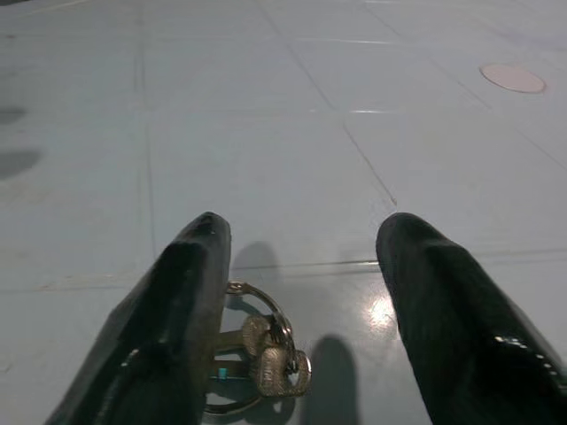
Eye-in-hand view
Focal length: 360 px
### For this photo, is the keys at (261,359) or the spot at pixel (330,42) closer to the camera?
keys at (261,359)

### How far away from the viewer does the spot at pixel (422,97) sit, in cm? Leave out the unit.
24.0

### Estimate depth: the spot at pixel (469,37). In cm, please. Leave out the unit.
32.6

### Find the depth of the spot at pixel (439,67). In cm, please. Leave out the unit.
27.5

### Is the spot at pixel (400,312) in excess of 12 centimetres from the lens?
no

